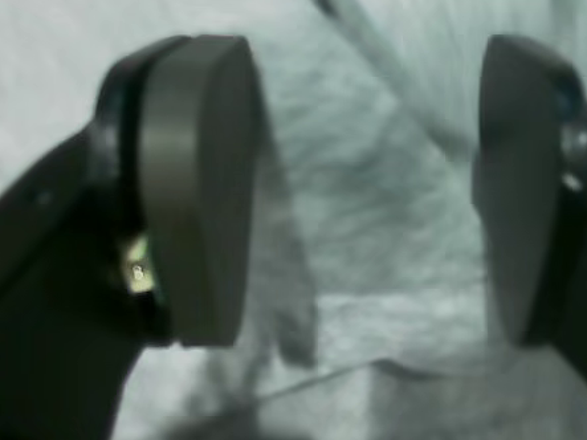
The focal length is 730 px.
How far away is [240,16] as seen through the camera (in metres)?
0.190

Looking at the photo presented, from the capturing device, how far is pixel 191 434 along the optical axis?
165 mm

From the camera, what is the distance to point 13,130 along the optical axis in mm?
196

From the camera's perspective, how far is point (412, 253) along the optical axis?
0.161m

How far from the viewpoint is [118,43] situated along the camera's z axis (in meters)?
0.195
